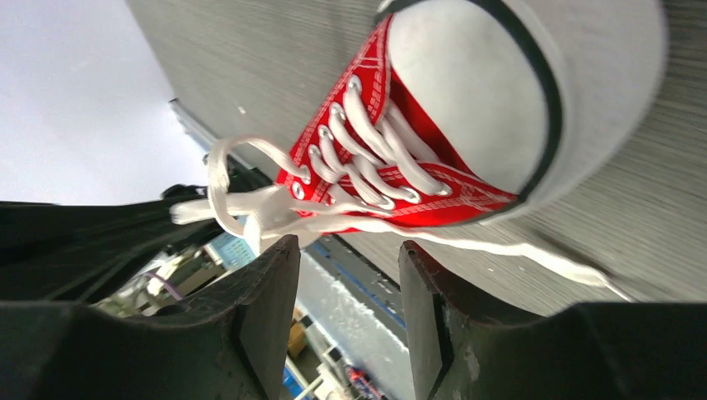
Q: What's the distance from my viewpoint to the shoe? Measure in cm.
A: About 9.2 centimetres
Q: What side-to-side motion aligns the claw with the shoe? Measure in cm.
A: Right: 3.7 centimetres
